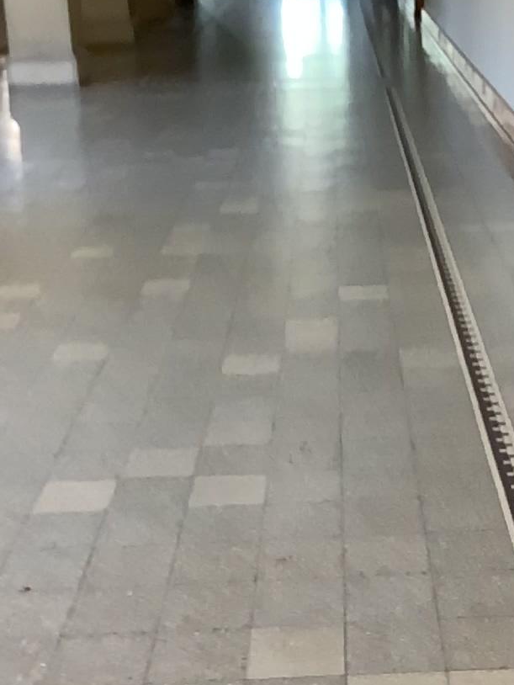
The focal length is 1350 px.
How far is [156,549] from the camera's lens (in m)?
3.32

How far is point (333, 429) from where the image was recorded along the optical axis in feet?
13.0

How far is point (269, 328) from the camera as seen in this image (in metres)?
4.83

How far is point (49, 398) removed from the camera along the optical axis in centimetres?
433

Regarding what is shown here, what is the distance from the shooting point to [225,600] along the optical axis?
3.07 m

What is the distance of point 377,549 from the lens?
324 centimetres

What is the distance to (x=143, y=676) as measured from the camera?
280 cm
